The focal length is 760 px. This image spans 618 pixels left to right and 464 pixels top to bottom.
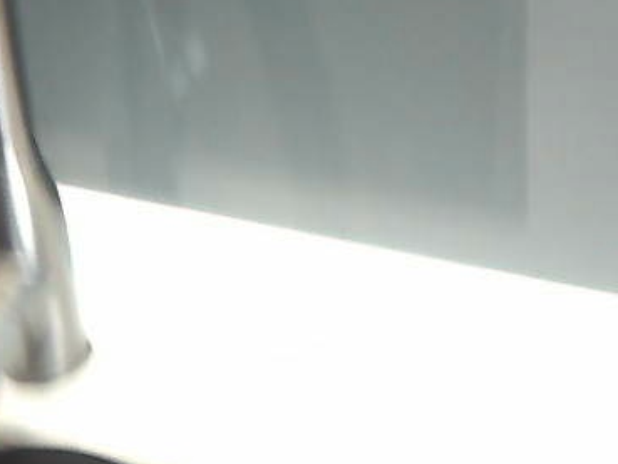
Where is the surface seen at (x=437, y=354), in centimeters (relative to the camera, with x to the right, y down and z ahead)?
(7.1, 6.7, 42.0)

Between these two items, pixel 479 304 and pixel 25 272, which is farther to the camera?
pixel 479 304

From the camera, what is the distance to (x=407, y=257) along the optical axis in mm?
411

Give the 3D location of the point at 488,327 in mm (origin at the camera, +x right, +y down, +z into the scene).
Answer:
(94, 50, 404)

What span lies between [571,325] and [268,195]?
0.558 feet

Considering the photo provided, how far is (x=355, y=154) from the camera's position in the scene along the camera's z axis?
1.202ft

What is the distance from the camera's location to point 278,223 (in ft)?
1.32

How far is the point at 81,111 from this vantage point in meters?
0.38

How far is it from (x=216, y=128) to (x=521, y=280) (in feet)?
0.57

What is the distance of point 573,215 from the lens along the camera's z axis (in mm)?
369

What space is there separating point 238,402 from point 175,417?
3.3 centimetres

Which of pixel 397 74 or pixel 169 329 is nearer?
pixel 397 74

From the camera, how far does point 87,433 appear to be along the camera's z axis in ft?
1.19

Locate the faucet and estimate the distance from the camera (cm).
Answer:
(10, 220), 31.9 cm

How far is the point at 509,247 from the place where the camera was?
1.270ft

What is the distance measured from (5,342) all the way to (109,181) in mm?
124

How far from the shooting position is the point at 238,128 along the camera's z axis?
36.6 cm

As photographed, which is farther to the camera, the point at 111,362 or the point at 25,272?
the point at 111,362
